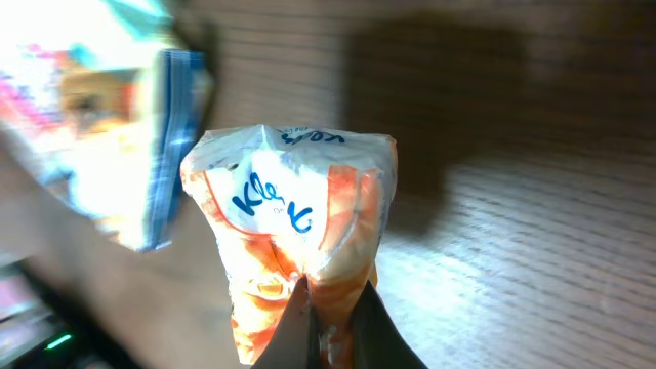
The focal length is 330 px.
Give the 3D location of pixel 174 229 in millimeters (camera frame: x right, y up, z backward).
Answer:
(-98, -30, -216)

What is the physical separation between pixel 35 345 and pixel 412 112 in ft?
1.775

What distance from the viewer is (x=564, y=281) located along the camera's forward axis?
0.332 ft

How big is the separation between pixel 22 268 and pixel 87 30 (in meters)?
0.558

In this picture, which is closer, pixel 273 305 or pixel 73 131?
pixel 273 305

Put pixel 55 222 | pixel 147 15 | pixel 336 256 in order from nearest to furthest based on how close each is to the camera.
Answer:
pixel 336 256
pixel 147 15
pixel 55 222

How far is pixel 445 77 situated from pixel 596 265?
7.0 cm

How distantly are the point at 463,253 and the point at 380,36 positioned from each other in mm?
78

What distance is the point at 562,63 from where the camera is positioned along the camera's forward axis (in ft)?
0.270

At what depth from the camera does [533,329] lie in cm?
11.3

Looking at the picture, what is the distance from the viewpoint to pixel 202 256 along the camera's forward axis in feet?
0.693

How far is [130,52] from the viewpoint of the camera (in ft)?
0.460

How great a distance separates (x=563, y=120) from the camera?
8.7 cm

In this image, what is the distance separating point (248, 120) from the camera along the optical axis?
0.146m

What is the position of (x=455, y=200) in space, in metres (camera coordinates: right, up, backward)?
(0.043, -0.006, -0.110)

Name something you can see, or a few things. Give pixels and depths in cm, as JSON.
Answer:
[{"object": "orange-and-white packet", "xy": [292, 221], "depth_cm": 8.1}, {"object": "snack bag", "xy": [113, 122], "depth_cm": 13.4}]

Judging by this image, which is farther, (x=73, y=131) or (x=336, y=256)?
(x=73, y=131)

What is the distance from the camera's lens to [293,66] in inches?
4.86
